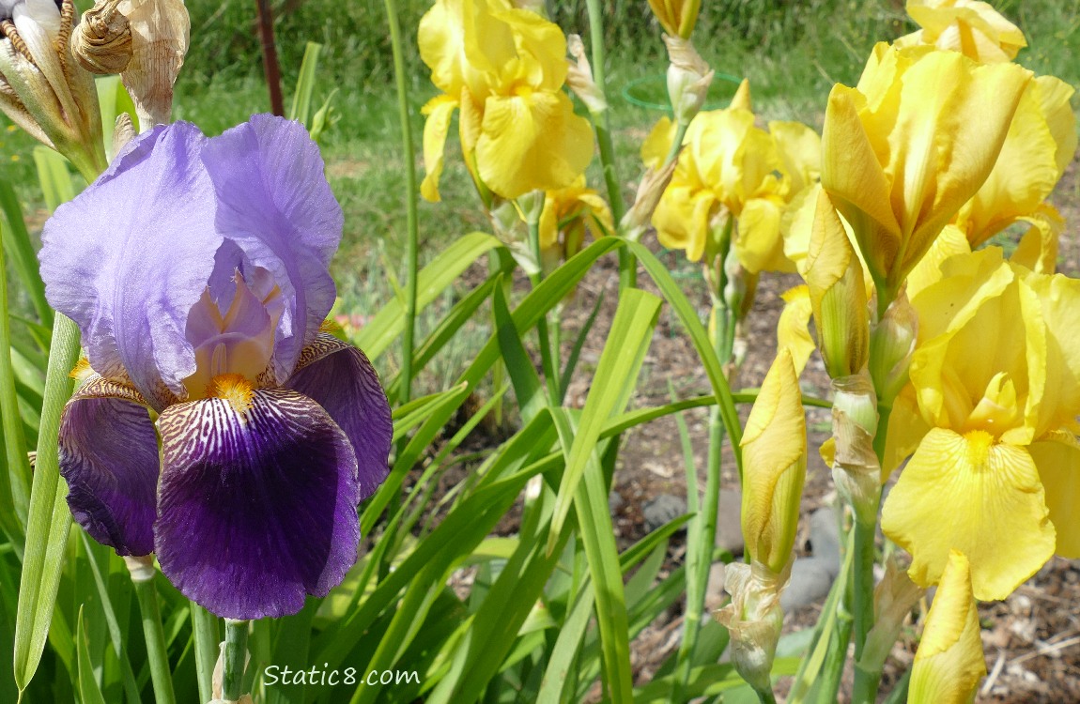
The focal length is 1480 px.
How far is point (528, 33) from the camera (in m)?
0.590
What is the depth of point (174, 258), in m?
0.378
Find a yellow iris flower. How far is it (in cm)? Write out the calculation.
Location: (914, 149)
Endpoints: (864, 259), (964, 56)
Span in the image = √((964 − 864)² + (259 − 56)²) = 226 px
Actual span ≈ 6.3 cm
Depth = focal length × actual span / span in the image = 1480 × 6.3 / 226 = 41.3 cm
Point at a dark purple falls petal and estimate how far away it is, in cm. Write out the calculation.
Location: (254, 503)
Endpoints: (253, 393), (261, 616)
Span in the image = √((261 − 253)² + (616 − 393)²) = 223 px
Actual span ≈ 5.7 cm
Depth = focal length × actual span / span in the image = 1480 × 5.7 / 223 = 37.8 cm
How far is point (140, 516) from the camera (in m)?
0.404
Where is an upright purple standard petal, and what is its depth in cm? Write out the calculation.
Location: (137, 260)
Endpoints: (117, 377), (155, 129)
Span in the image = √((155 − 117)² + (377 − 129)²) = 251 px
Actual span ≈ 6.4 cm
Depth = focal length × actual span / span in the image = 1480 × 6.4 / 251 = 37.7 cm
